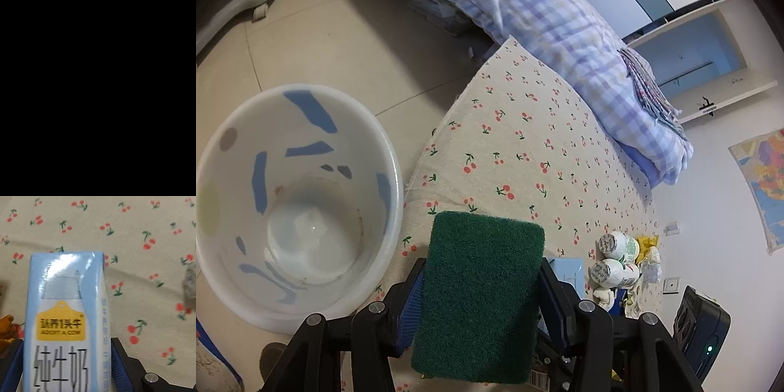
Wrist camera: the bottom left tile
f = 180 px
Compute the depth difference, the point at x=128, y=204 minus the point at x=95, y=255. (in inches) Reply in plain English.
The point at x=128, y=204 is 3.0 inches farther back.
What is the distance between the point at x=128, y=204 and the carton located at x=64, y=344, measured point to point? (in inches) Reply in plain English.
approx 5.8 inches
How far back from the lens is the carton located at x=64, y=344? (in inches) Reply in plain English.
I'd estimate 3.0 inches.
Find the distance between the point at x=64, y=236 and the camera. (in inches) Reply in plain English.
It's about 6.2 inches away.
